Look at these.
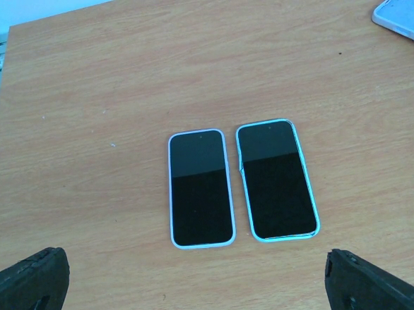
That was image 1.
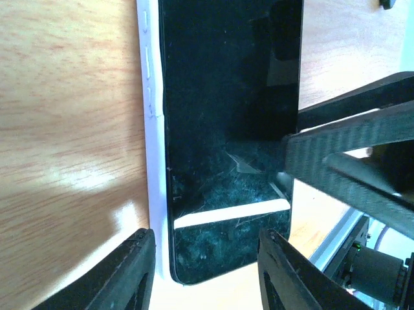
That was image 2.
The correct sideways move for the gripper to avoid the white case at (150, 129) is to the right.
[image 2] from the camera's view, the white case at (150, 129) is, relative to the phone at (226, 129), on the left.
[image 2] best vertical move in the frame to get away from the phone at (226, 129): down
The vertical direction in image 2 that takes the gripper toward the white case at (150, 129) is up.
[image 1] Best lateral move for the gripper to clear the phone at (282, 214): left.
